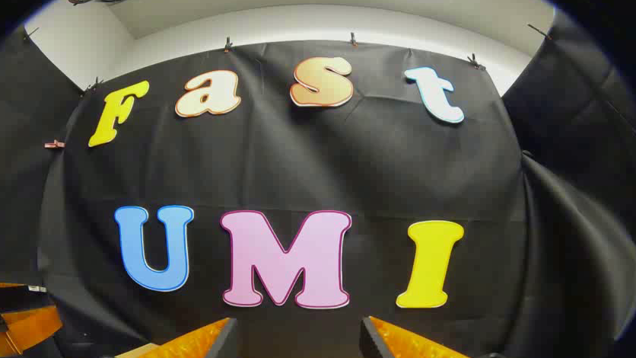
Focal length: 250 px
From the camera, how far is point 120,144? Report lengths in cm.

67.1 centimetres

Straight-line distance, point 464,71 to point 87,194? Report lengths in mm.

1595 millimetres

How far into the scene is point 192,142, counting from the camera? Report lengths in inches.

27.3 inches

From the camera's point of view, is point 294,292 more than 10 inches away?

yes

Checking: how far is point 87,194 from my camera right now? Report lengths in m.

0.618 metres

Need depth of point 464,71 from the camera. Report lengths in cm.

79.8 centimetres

